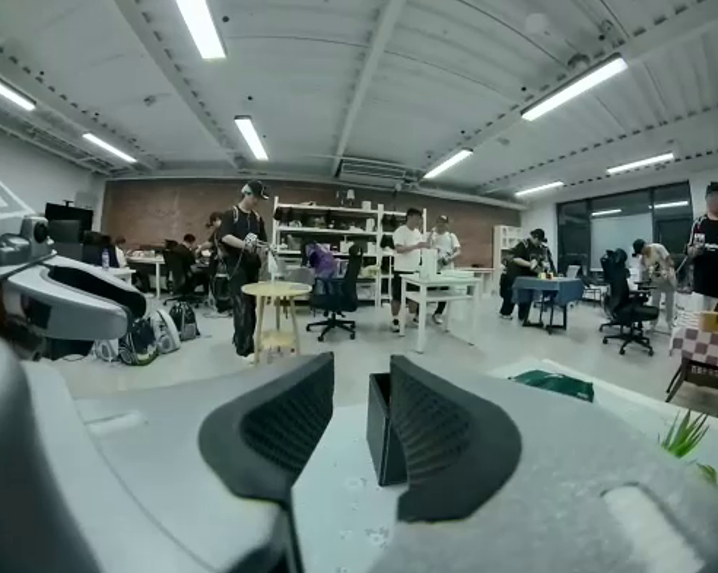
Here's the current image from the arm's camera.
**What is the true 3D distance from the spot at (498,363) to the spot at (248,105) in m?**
3.99

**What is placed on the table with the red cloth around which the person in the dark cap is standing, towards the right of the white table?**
The cloth is blue, not red.

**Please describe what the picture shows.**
The picture shows a large, brightly lit workroom seen past a pair of dark gripper fingers, with several people standing or sitting among tables, office chairs and shelves.

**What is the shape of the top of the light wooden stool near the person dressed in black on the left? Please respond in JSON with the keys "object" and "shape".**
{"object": "stool top", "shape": "round"}

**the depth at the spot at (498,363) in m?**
1.86

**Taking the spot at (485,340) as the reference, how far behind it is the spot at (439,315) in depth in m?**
0.87

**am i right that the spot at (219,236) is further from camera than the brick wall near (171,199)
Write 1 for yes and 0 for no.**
0

